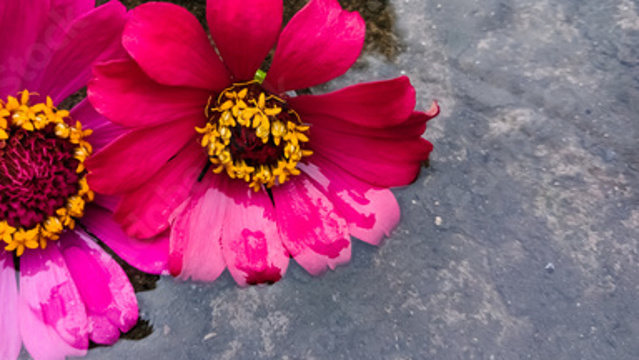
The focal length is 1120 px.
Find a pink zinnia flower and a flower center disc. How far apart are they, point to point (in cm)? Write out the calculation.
Pink zinnia flower: at (252, 132), depth ≈ 19.8 cm
Flower center disc: at (20, 174), depth ≈ 19.1 cm
Offset in the image plane ≈ 4.0 cm
Depth offset = 19.8 − 19.1 = 0.7 cm
Distance = √(offset in the image plane² + depth offset²) = √(4.0² + 0.7²) = 4.1 cm
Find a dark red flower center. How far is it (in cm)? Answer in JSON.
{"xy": [253, 135], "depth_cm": 19.7}
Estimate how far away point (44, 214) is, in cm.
19.4
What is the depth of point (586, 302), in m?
0.201
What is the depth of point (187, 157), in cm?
20.0
